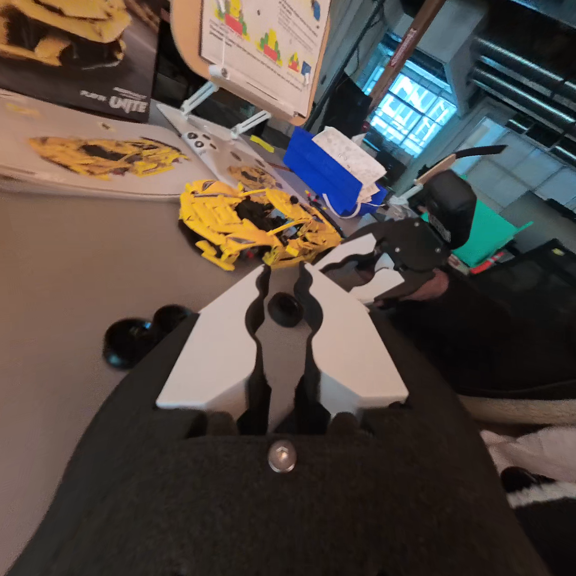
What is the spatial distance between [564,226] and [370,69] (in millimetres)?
4996

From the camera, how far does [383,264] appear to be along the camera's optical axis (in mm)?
311

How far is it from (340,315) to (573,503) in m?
0.280

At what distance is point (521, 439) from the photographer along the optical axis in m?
0.328

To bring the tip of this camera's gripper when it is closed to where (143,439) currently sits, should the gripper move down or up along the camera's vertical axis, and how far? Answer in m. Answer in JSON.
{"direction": "down", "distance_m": 0.050}

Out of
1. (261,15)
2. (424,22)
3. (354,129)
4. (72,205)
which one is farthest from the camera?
(424,22)

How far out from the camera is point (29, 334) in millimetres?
153

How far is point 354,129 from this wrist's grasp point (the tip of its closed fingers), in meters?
1.797

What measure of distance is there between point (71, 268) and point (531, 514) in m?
0.430

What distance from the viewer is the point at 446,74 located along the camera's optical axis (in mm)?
4511

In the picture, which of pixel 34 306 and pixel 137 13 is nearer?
pixel 34 306

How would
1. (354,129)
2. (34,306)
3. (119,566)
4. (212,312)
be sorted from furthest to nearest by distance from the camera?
(354,129) → (34,306) → (212,312) → (119,566)

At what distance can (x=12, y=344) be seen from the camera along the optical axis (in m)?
0.145

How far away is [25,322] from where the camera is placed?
0.155m

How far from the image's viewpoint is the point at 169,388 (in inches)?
2.63

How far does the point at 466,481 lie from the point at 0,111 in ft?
1.533

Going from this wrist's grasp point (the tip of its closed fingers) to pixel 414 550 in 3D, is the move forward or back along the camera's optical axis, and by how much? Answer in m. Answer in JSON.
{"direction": "back", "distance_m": 0.114}

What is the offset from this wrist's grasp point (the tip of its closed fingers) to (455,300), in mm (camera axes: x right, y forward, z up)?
(266, 230, -34)

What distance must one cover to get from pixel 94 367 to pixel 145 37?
0.470m

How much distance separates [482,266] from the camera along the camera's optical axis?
4.906 feet

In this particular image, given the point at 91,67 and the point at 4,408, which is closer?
the point at 4,408

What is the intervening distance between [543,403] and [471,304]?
155mm

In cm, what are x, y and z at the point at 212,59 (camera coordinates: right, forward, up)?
(-12.3, 39.5, 37.4)

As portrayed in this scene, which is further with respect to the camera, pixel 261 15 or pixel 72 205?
pixel 261 15

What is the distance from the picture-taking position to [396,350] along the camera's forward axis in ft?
0.259

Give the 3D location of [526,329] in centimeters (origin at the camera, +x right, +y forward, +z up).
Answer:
(37.8, 38.3, -6.6)

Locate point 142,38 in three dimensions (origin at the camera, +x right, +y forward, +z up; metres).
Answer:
(-0.212, 0.352, 0.364)
